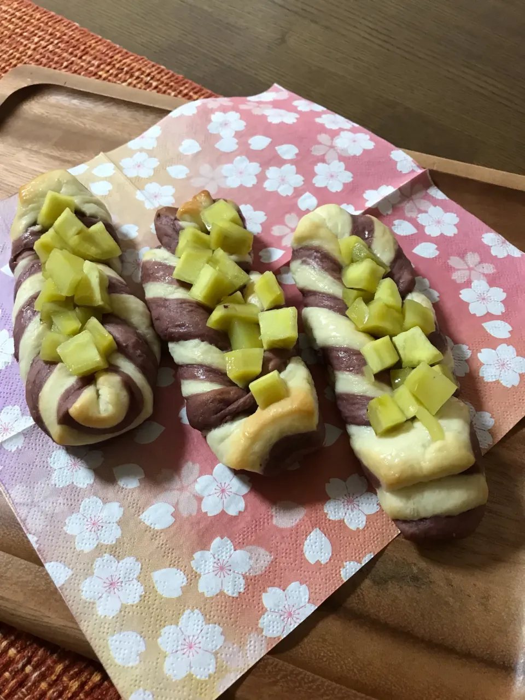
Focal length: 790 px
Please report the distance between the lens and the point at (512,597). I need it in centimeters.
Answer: about 34.4 cm
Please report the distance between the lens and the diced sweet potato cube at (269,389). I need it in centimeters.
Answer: about 35.1 cm
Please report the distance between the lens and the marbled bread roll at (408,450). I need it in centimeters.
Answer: about 34.0 cm
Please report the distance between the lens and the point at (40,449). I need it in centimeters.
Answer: about 37.8 cm
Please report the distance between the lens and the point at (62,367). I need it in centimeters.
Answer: about 36.3 cm
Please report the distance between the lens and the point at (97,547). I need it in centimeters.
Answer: about 35.2 cm
